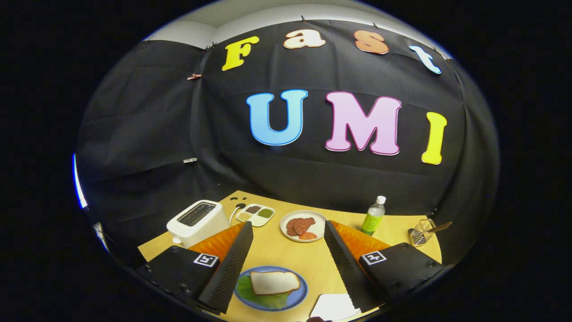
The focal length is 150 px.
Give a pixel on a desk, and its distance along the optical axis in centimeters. (x=290, y=255), 39.9 cm
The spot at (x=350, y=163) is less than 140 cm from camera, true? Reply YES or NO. YES.
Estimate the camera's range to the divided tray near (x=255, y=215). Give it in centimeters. Roughly 60.2 cm.
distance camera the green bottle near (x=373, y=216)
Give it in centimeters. Roughly 39.0 cm.
